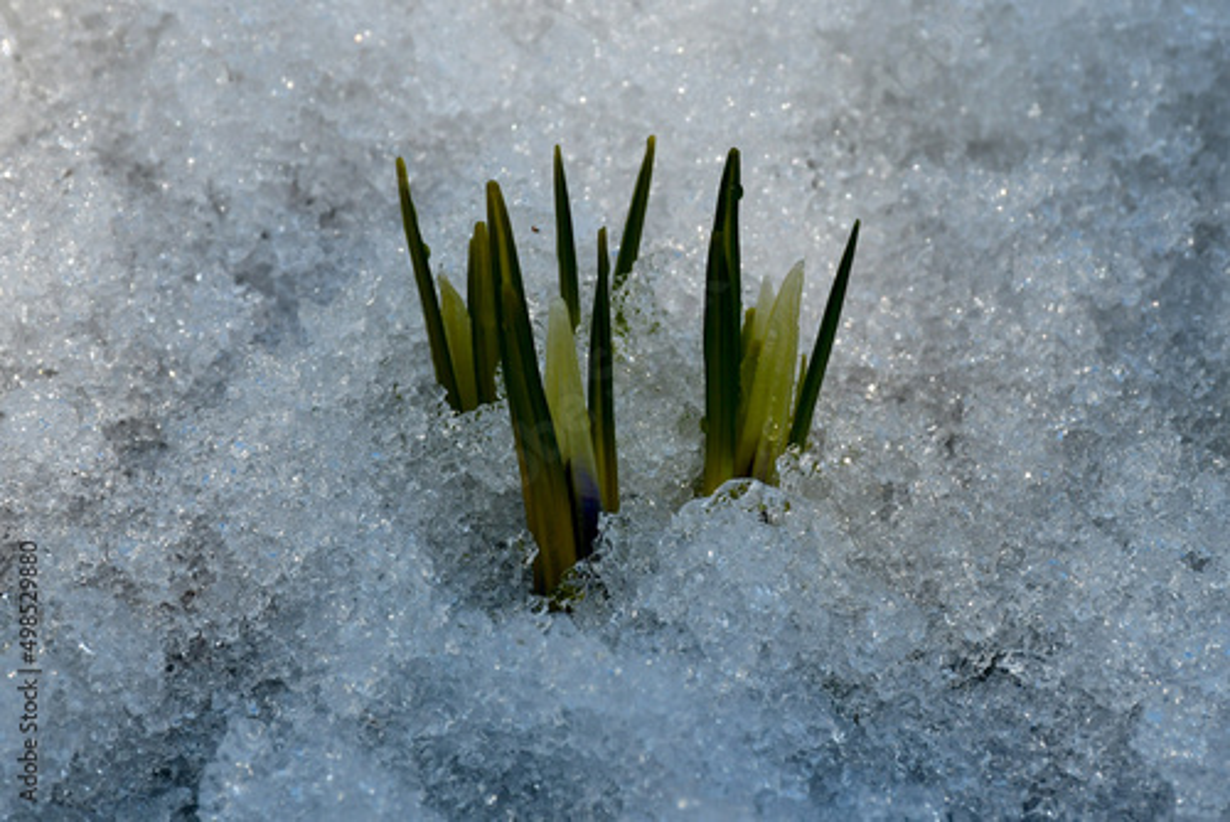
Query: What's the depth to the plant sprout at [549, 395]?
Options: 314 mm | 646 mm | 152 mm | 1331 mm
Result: 314 mm
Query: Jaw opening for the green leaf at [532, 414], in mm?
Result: 7 mm
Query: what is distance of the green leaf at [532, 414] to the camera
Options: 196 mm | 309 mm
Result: 309 mm
